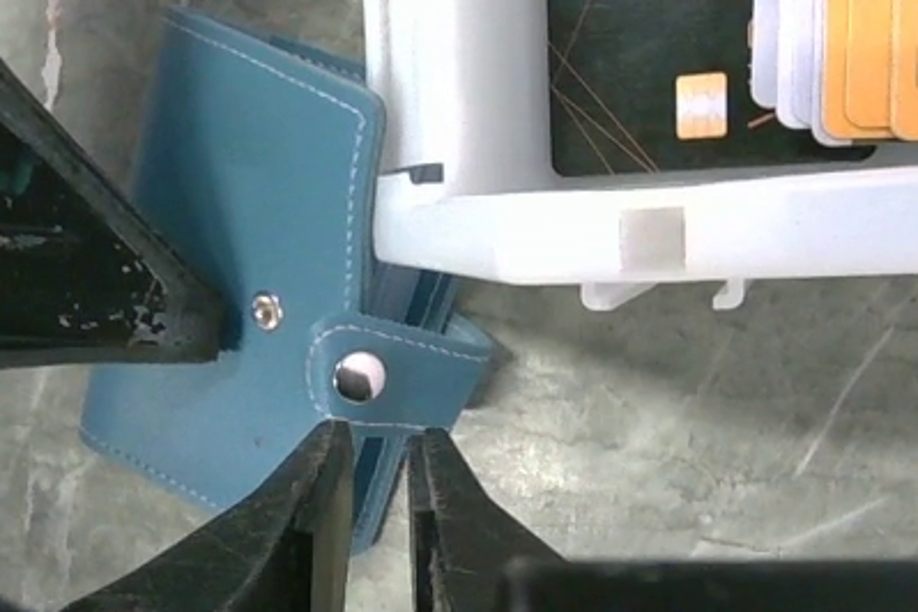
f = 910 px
Question: How far must the jaws travel forward to reach the level of the card holder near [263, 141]? Give it in centimetres. Format: JSON
Answer: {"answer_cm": 5.6}

Question: What lateral offset separates the card holder from the gripper's fingertips? Give it in centimetres. Format: JSON Positive means right.
Answer: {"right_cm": -2.6}

